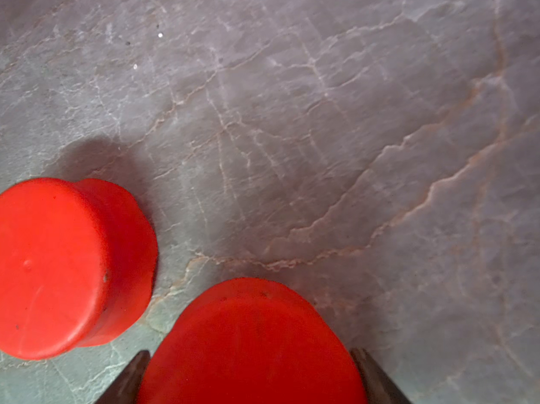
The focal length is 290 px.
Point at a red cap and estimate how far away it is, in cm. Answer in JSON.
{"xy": [249, 399], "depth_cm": 6.6}
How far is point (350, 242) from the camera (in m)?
0.116
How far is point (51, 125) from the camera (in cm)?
14.9
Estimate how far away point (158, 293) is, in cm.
12.9
